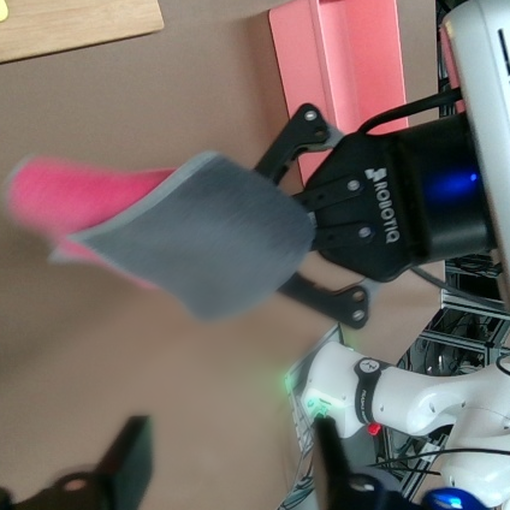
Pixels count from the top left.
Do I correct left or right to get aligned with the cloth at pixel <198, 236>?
Left.
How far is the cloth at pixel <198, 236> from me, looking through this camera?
Roughly 0.216m.
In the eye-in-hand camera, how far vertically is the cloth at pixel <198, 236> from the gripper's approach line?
Up 0.070m.
